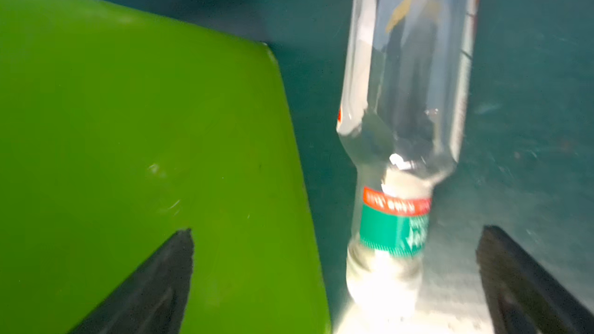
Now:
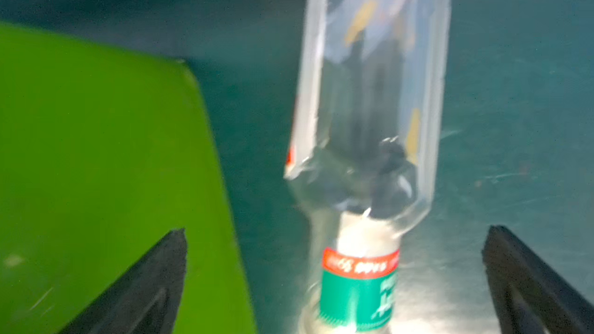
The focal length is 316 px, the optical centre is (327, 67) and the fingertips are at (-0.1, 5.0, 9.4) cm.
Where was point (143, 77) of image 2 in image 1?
[238, 53]
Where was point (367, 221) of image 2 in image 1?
[402, 171]
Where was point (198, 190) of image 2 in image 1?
[275, 140]
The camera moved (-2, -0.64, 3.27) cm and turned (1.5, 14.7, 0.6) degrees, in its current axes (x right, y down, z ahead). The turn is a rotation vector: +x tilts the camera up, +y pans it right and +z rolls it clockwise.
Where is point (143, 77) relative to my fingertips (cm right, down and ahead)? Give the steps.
In image 1: (238, 53)
Lens distortion: small, but non-square pixels can throw off triangulation
Depth by eye: about 16.1 cm
Right of the camera = (x - centre x) * depth / focal length = (143 - 327) * 16.1 / 316 = -9.4 cm
Down from the camera = (y - centre y) * depth / focal length = (77 - 67) * 16.1 / 316 = 0.5 cm
From the fingertips = (right, down, depth) - fingertips = (-9.4, 0.5, 16.1) - (-0.1, 5.0, 9.4) = (-9.3, -4.5, 6.7) cm
Between the fingers? no
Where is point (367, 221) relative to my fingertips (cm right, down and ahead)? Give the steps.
In image 1: (402, 171)
Lens distortion: small
Without the rotation = (402, 171) rotated by (-1.5, -14.7, -0.6) degrees = (321, 177)
Parallax in x = 321 - 367 = -46 px
Pixels from centre = 321 - 327 = -6 px
Depth = (focal length * move right - pixels from centre * move ahead) / parallax = (316 * (-2) - (-6) * 3.27) / (-46) = (-632 - (-19.62)) / (-46) = -612.38 / (-46) = 13.3 cm
Right of the camera: about 1.7 cm
Down from the camera: about 6.1 cm
From the fingertips = (right, down, depth) - fingertips = (1.7, 6.1, 13.3) - (-0.1, 5.0, 9.4) = (1.8, 1.1, 3.9) cm
Between the fingers? no
